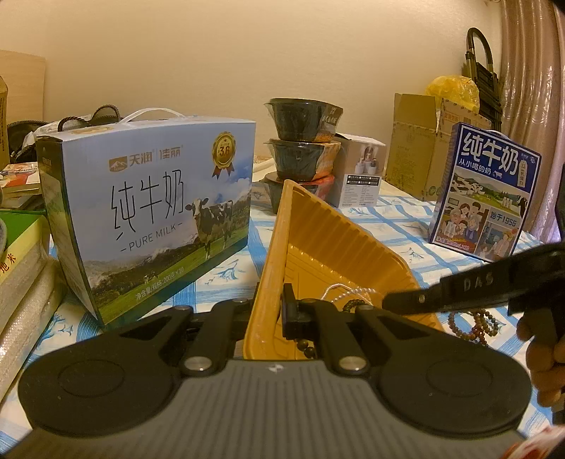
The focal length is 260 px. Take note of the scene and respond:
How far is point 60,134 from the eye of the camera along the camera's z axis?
0.161 m

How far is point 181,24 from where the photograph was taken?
2.783 feet

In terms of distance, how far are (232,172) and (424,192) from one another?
0.815m

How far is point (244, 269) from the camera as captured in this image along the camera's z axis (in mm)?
375

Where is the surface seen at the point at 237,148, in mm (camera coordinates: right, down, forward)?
(-50, -101, 343)

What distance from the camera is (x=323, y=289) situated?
0.312 metres

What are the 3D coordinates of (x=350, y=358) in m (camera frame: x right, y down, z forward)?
(0.019, 0.034, 0.059)

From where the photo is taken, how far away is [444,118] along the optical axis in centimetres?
75.4

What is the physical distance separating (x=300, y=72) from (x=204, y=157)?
102.3 cm

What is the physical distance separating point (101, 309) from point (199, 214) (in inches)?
6.38

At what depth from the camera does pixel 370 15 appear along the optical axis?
3.283 feet

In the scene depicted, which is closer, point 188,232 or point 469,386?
point 469,386

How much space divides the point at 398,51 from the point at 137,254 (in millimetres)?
1557

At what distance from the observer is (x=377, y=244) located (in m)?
0.343

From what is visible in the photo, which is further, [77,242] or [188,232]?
[188,232]

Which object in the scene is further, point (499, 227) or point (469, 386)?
point (499, 227)

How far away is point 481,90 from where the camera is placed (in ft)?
3.942

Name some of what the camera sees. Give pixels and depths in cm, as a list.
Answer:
- glossy cardboard milk carton (148,212): 24.0 cm
